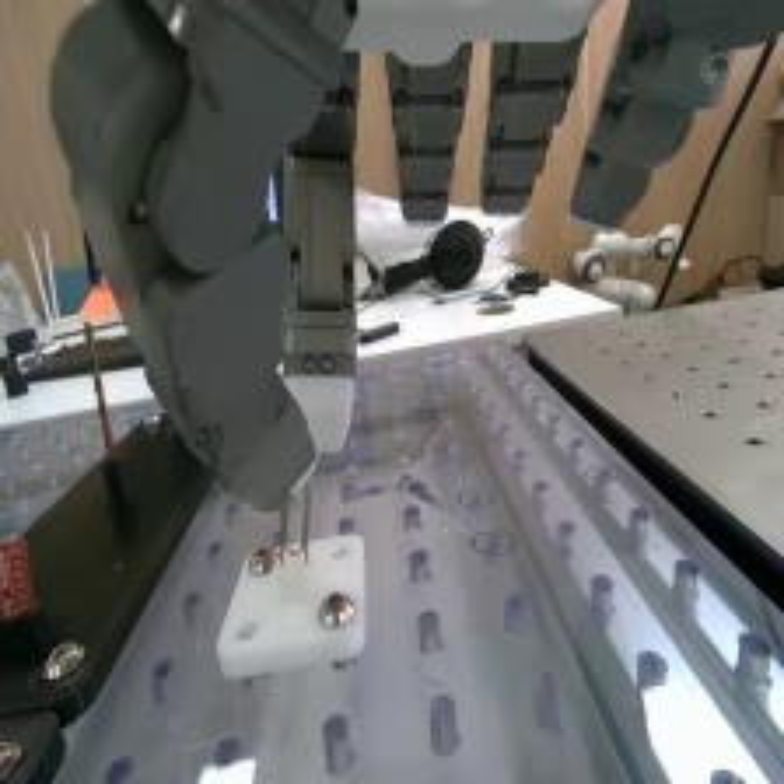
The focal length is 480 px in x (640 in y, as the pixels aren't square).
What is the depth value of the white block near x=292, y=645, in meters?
0.124 m
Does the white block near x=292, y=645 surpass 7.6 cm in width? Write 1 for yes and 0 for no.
0
